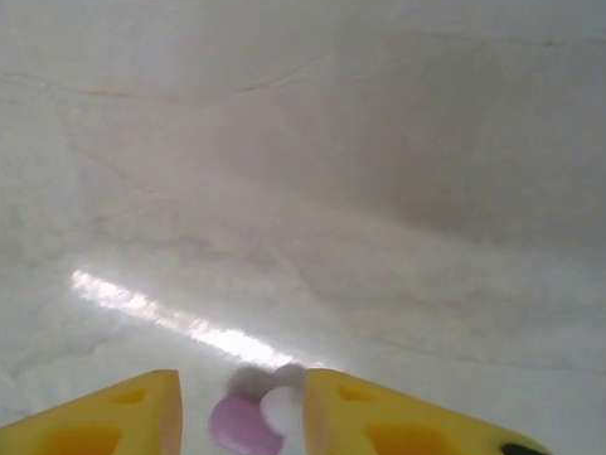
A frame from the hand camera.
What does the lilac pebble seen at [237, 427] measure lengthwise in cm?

2

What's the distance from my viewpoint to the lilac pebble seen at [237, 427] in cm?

14

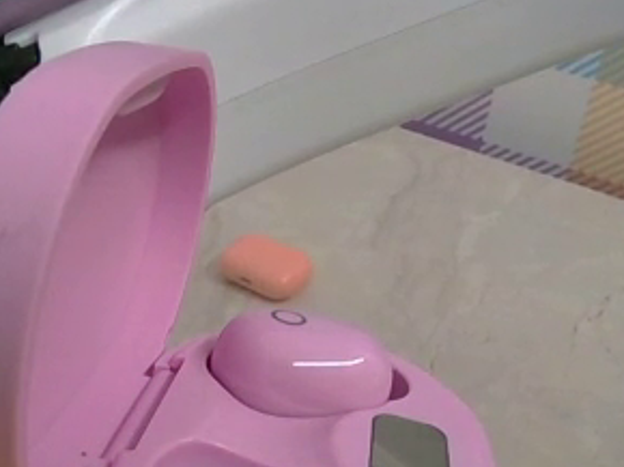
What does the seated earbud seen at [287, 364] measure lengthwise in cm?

2

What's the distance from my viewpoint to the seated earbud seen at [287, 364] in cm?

9

